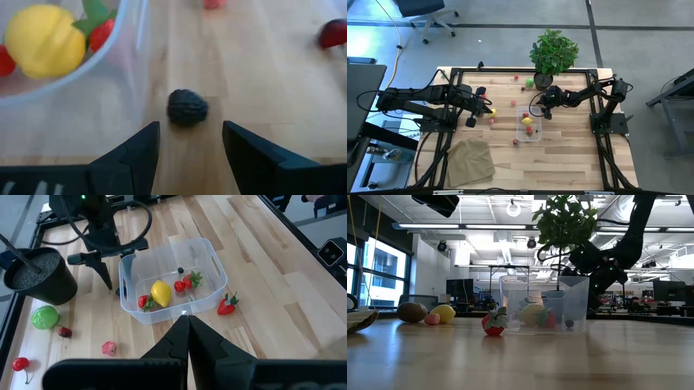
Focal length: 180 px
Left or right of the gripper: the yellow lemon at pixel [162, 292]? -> That's left.
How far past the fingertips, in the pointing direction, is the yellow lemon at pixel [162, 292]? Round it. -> 24 cm from the fingertips.
